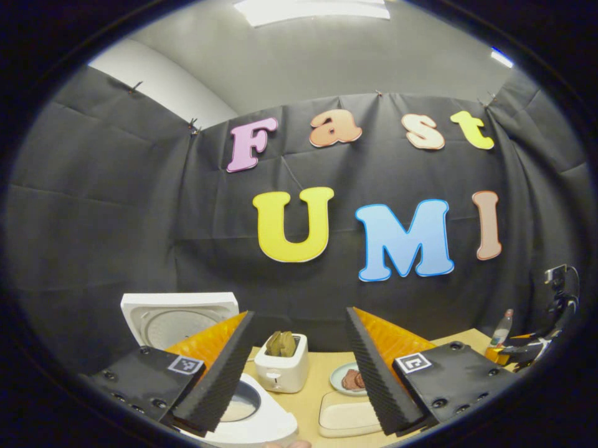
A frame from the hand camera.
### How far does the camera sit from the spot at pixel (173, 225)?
~92.6 cm.

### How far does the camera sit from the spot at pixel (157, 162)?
~85.5 cm.

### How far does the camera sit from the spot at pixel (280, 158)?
~89.1 cm.

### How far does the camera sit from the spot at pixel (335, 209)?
~76.6 cm.

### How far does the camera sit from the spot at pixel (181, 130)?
~103.5 cm.

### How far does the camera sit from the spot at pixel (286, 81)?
~174.2 cm.

